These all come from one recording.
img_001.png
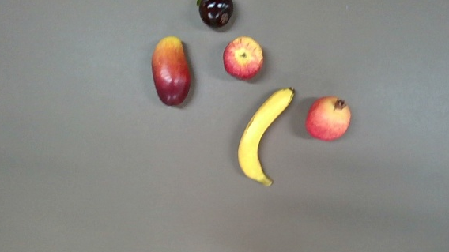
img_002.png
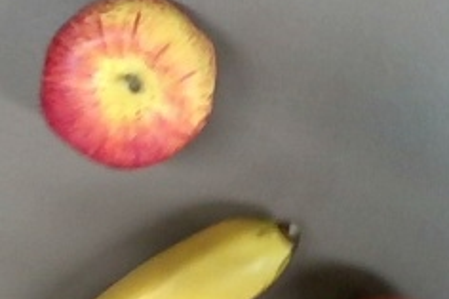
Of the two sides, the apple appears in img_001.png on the right.
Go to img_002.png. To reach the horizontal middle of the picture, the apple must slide right.
